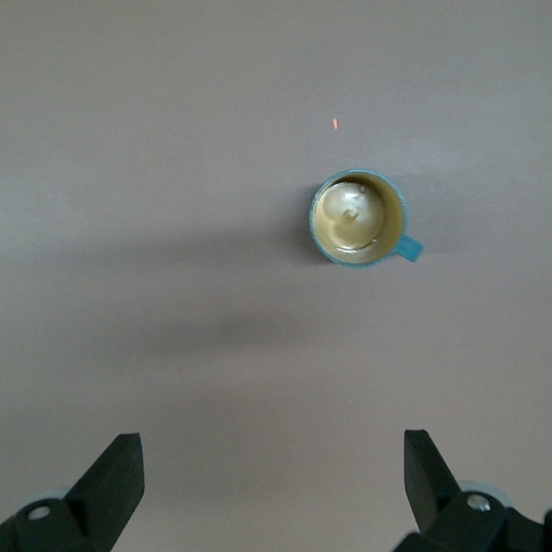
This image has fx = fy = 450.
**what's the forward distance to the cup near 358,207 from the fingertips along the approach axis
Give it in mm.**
Around 312mm

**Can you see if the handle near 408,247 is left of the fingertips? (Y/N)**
N

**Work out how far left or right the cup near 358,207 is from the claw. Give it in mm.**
Right by 71mm

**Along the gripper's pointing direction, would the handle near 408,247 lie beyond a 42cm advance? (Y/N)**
N

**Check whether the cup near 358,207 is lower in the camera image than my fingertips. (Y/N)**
N

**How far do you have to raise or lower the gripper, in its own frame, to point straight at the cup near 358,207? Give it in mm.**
Up by 97mm

